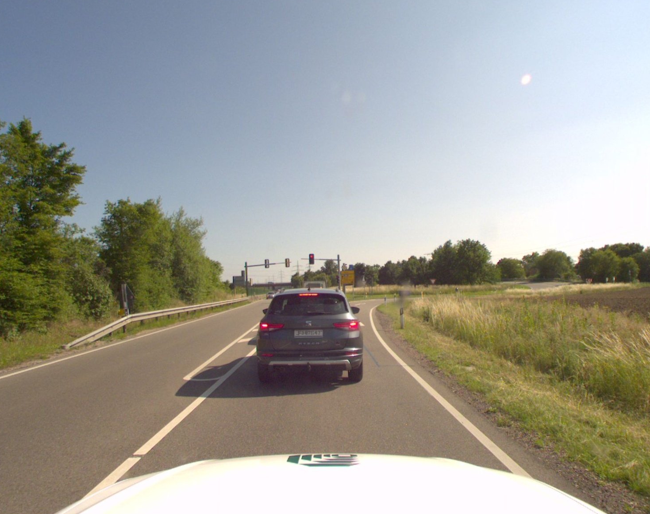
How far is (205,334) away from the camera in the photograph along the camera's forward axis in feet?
51.6

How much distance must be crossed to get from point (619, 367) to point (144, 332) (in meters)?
15.9

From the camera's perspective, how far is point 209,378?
7.52 meters

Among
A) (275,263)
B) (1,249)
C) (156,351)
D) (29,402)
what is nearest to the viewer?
(29,402)

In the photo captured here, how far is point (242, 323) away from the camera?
21320 millimetres

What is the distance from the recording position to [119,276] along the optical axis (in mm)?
24926

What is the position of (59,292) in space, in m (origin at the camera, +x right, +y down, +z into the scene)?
(-9.90, 1.33, 15.70)

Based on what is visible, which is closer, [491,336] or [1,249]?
[491,336]

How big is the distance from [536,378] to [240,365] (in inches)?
226

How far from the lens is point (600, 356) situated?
22.4ft

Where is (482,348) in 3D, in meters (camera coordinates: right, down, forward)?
(4.21, 2.46, 11.49)

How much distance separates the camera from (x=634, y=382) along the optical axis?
6.13 metres

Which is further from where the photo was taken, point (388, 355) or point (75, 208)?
point (75, 208)

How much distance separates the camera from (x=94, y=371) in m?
8.47

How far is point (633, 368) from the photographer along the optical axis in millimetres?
6194

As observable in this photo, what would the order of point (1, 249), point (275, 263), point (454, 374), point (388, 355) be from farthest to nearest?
1. point (275, 263)
2. point (1, 249)
3. point (388, 355)
4. point (454, 374)

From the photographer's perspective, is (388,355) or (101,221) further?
(101,221)

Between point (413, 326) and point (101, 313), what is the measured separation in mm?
14129

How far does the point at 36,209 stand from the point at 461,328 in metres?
16.0

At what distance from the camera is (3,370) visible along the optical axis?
9112mm

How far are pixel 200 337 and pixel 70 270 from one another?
6083 mm

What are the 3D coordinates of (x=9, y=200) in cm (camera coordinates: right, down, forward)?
(-1143, -196, 1543)

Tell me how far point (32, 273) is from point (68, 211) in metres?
3.02
